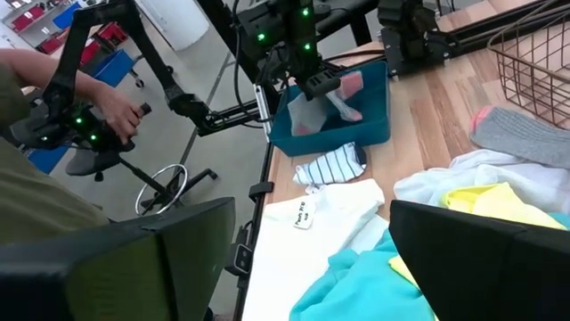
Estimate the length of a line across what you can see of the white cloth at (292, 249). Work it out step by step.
Real size ≈ 28.7 cm
Edges: (248, 287), (373, 180)
Size in pixels = √((373 − 248)² + (287 − 180)²) = 165 px
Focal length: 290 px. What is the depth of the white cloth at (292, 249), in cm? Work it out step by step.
Depth = focal length × real size ÷ size in pixels = 290 × 28.7 ÷ 165 = 50.4 cm
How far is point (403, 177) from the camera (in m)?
0.504
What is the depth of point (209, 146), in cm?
250.4
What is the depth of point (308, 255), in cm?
48.8
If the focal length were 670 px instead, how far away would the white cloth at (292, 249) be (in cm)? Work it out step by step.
Depth = focal length × real size ÷ size in pixels = 670 × 28.7 ÷ 165 = 116.5 cm
